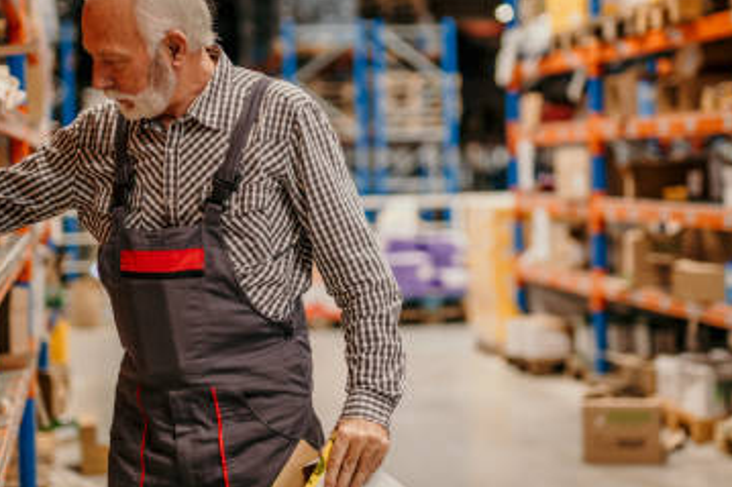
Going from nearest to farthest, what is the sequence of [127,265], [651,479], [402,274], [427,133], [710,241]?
[127,265] < [651,479] < [710,241] < [402,274] < [427,133]

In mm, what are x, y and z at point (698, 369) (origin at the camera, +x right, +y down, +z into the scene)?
(1885, 717, 7187)

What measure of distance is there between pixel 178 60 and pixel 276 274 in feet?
1.62

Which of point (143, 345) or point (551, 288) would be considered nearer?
point (143, 345)

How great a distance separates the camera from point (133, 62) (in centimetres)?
256

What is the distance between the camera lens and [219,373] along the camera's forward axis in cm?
263

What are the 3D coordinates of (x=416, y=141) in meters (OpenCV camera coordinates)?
(0.68, -1.35, 16.78)

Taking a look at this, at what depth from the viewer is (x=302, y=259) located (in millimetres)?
2853

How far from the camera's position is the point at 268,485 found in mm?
2672

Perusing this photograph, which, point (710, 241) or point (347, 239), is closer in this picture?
point (347, 239)

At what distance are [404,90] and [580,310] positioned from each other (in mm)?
6548

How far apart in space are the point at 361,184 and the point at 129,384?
13.1 metres

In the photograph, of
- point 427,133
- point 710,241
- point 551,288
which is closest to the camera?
point 710,241

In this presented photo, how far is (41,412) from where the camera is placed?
6.85 m

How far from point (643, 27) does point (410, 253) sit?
5156 millimetres

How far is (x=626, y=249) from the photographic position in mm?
8351

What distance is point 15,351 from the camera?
500 cm

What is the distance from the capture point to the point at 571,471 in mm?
6704

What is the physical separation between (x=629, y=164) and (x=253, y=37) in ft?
39.7

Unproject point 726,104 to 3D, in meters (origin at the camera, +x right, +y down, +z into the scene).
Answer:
(2.03, -0.78, 7.09)

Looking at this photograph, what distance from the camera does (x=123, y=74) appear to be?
2.57 meters

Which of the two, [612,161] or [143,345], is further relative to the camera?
[612,161]

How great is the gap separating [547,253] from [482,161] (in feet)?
42.4
